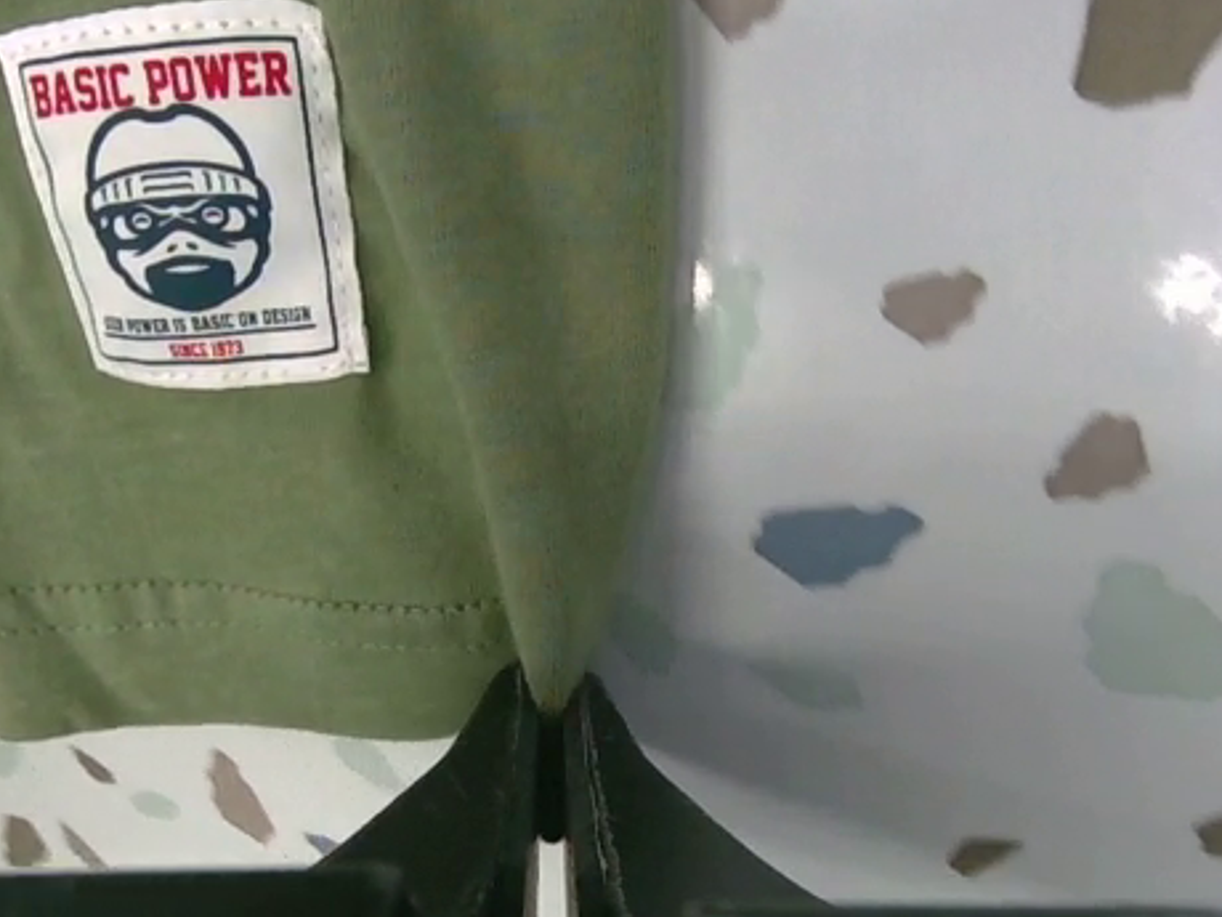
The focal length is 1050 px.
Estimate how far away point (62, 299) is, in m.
0.136
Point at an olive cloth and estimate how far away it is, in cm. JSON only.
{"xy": [325, 556], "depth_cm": 14.5}
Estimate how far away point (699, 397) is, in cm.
12.3
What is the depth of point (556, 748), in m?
0.131
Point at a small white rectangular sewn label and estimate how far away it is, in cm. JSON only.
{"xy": [179, 126], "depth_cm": 11.5}
